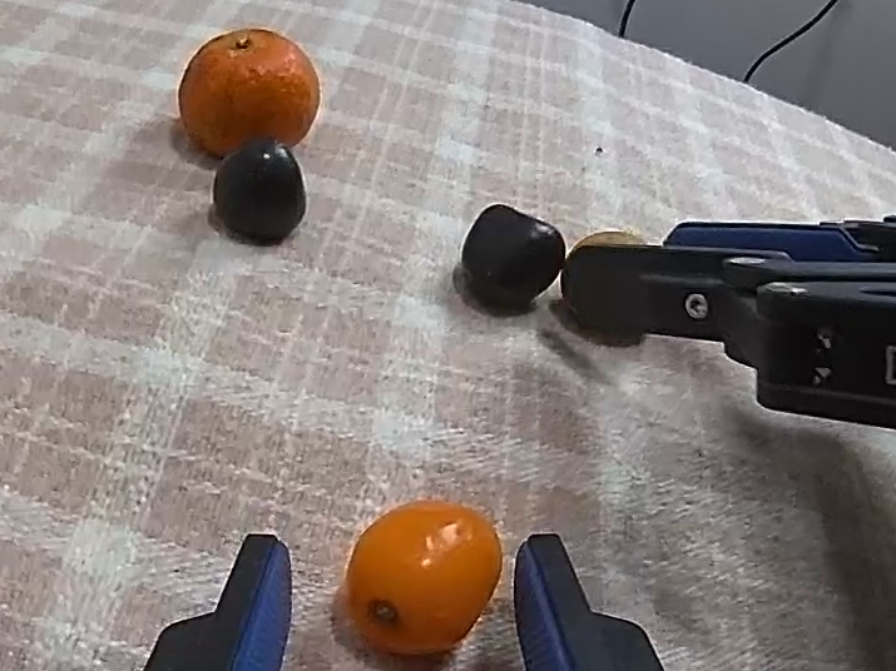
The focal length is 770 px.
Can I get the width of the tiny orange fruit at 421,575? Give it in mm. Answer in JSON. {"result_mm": 23}
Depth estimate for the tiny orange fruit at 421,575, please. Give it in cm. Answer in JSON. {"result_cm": 11.4}
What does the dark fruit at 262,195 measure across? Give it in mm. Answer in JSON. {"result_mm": 22}
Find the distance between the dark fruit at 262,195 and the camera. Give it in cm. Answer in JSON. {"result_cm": 17.6}
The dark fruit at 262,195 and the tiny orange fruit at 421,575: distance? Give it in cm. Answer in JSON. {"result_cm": 10.1}
